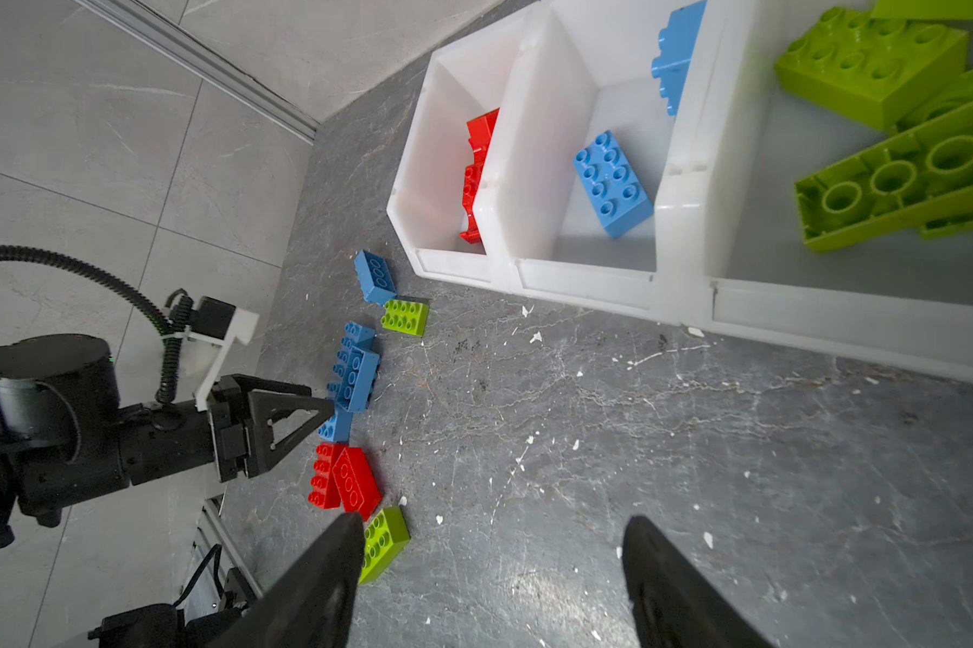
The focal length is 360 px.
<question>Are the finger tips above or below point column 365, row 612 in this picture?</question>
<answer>above</answer>
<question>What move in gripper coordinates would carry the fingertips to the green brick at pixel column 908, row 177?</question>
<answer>17.3 centimetres to the right; 7.0 centimetres up; 9.6 centimetres forward</answer>
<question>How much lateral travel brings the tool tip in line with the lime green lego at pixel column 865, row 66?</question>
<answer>16.9 centimetres to the right</answer>
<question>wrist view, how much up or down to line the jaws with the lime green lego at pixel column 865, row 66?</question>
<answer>11.0 centimetres up</answer>
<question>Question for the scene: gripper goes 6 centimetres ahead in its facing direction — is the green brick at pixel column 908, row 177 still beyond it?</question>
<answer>yes</answer>
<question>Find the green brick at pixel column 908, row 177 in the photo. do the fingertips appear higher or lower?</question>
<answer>lower</answer>
